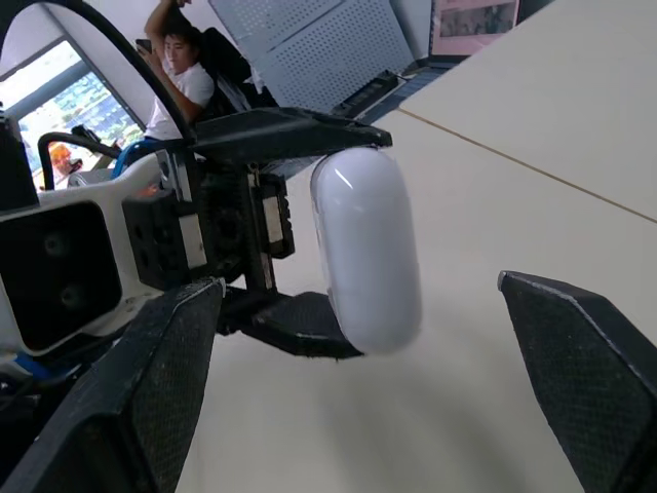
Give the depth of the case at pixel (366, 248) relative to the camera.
3.4 inches
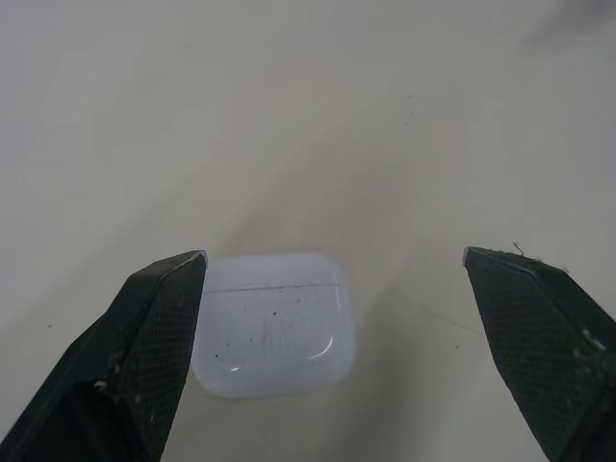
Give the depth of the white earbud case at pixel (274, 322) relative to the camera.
4.8 inches
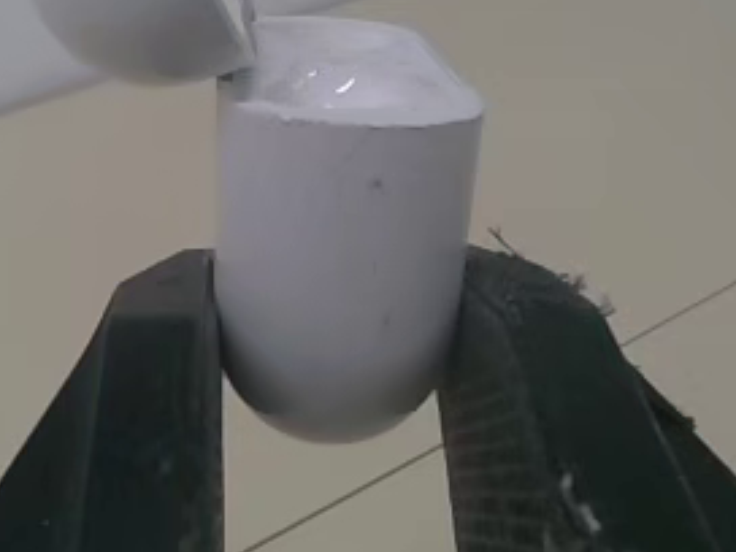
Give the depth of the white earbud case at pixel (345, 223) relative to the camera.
3.1 inches
